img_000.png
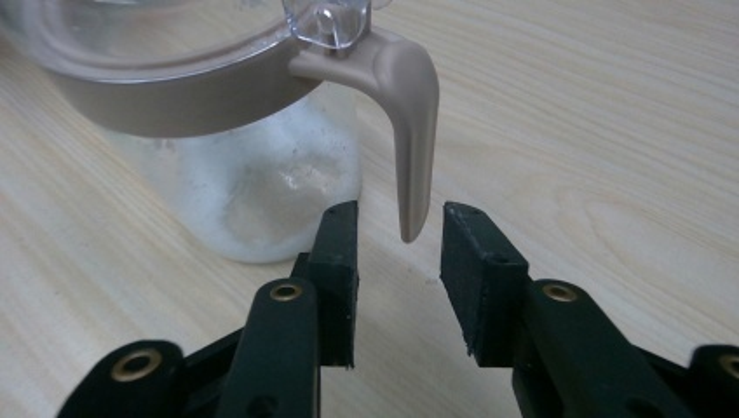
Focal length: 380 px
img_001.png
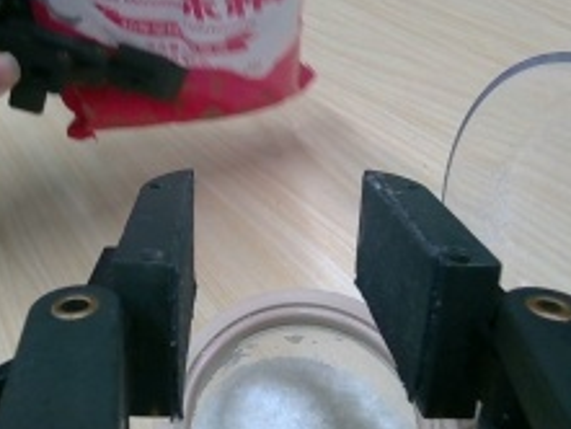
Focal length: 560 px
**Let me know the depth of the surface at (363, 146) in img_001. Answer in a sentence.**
The camera is separated from the surface at (363, 146) in img_001 by 357 millimetres.

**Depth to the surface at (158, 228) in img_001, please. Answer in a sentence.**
The surface at (158, 228) in img_001 appears at a camera distance of 81 millimetres.

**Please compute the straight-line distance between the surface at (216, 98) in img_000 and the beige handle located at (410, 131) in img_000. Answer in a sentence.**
The beige handle located at (410, 131) in img_000 lies at a distance from the surface at (216, 98) in img_000 of about 43 millimetres.

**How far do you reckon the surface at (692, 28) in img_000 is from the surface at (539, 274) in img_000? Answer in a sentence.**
The surface at (692, 28) in img_000 and the surface at (539, 274) in img_000 sit about 198 millimetres from each other.

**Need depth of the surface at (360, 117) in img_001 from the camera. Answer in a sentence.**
The surface at (360, 117) in img_001 sits 375 millimetres from the camera.

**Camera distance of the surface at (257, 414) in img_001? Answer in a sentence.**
Along the camera's viewing axis, the surface at (257, 414) in img_001 is 179 millimetres out.

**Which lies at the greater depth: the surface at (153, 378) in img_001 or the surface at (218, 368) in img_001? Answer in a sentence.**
Checking the surface at (153, 378) in img_001 against the surface at (218, 368) in img_001, the farther from the camera turns out to be the surface at (218, 368) in img_001.

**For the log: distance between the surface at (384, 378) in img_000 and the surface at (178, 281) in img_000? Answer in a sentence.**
distance from the surface at (384, 378) in img_000 to the surface at (178, 281) in img_000 is roughly 88 millimetres

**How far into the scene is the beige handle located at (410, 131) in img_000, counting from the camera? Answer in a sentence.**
The camera sees the beige handle located at (410, 131) in img_000 at a depth of 85 millimetres.

